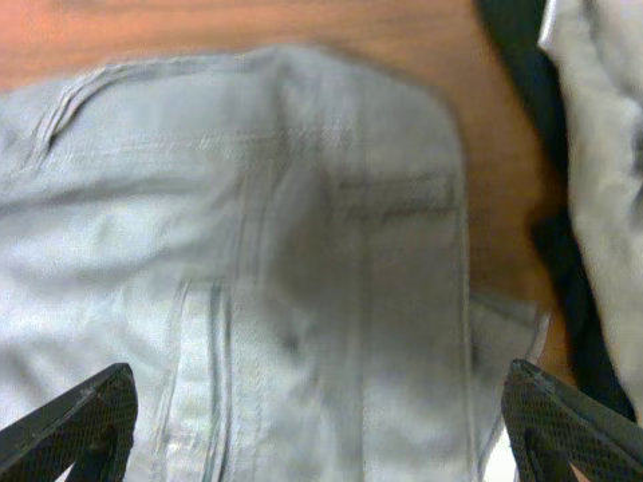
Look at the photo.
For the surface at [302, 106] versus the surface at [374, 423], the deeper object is the surface at [302, 106].
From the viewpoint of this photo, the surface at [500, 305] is 19.8 cm away.
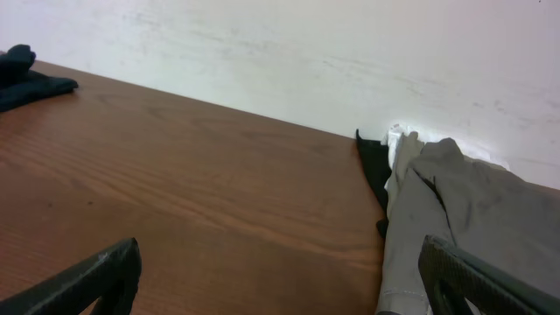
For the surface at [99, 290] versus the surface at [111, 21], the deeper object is the surface at [111, 21].
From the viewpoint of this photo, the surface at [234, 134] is 53.5 cm away.
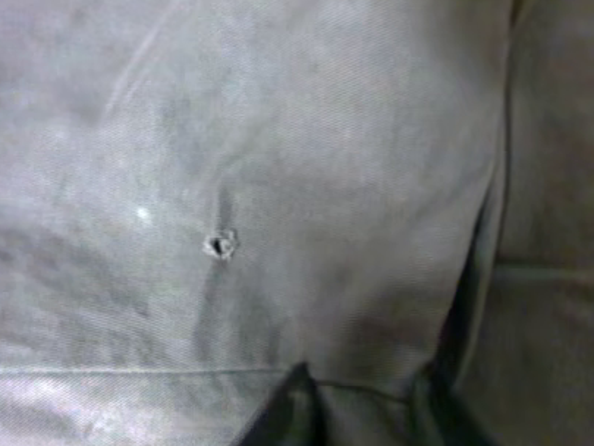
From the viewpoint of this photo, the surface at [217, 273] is 12.3 cm away.
